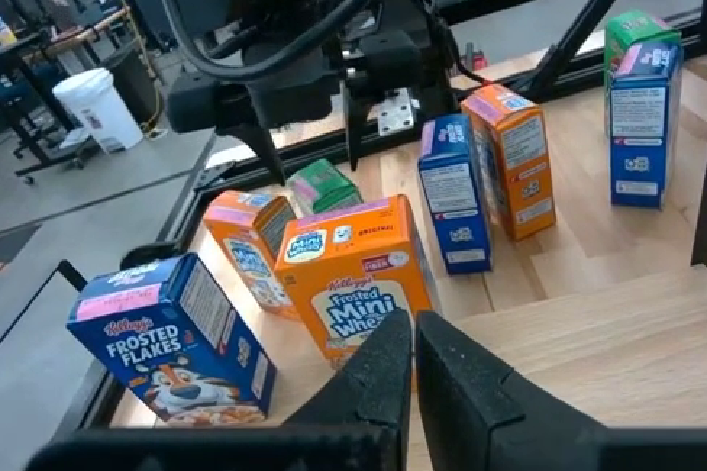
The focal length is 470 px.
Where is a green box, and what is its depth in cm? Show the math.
Position in the image: (325, 192)
Edge pixels: (298, 202), (347, 178)
Apparent span = sqrt((347 - 298)^2 + (202 - 178)^2) = 55 px
True span ≈ 4.5 cm
Distance from the camera = focal length * true span / apparent span = 470 * 4.5 / 55 = 38.5 cm
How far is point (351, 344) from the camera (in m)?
0.272
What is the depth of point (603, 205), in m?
0.439
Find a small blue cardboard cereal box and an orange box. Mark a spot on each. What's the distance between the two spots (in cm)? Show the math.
Small blue cardboard cereal box: pixel (157, 323), depth ≈ 26.1 cm
Orange box: pixel (507, 121), depth ≈ 37.0 cm
Difference in the image plane ≈ 26.9 cm
Depth difference = 37.0 - 26.1 = 10.9 cm
Straight-line distance = sqrt(difference in the image plane^2 + depth difference^2) = sqrt(26.9^2 + 10.9^2) = 29.0 cm
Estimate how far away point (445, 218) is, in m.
0.387
